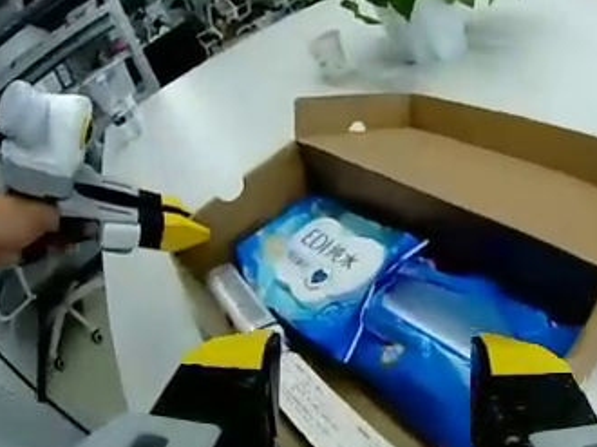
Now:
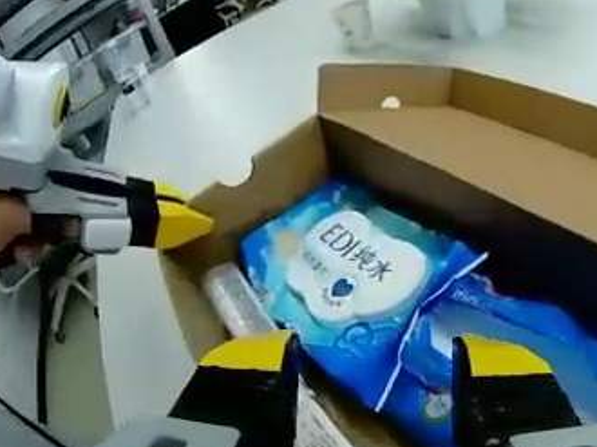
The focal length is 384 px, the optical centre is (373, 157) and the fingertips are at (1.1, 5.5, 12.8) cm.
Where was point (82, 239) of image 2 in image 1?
[99, 239]
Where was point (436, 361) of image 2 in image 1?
[388, 317]
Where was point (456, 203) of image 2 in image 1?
[408, 206]
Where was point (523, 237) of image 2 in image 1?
[460, 228]
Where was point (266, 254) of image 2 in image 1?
[258, 256]
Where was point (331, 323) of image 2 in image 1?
[311, 304]
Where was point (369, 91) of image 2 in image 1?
[339, 118]
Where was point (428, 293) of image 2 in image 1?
[382, 271]
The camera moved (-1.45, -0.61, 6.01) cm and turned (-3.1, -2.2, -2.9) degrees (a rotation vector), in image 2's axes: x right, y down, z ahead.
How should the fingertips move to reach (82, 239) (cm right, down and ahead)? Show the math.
Same point in image 1: (99, 239)
Lens distortion: too large to triangulate
Depth ≈ 16.7 cm
Right of the camera ≈ -16.4 cm
Down from the camera ≈ 4.6 cm
Offset = (right, down, depth) - fingertips = (-16.4, 4.6, 16.7) - (1.1, 5.5, 12.8) = (-17.5, -0.9, 3.9) cm
Would closing now pinch that exact spot? no
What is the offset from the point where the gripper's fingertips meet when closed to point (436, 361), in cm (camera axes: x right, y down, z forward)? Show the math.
Same point in image 1: (388, 317)
Lens distortion: too large to triangulate
Depth ≈ 14.4 cm
Right of the camera ≈ 2.7 cm
Down from the camera ≈ 8.6 cm
Offset = (right, down, depth) - fingertips = (2.7, 8.6, 14.4) - (1.1, 5.5, 12.8) = (1.6, 3.1, 1.6) cm
Would closing now pinch that exact spot? no
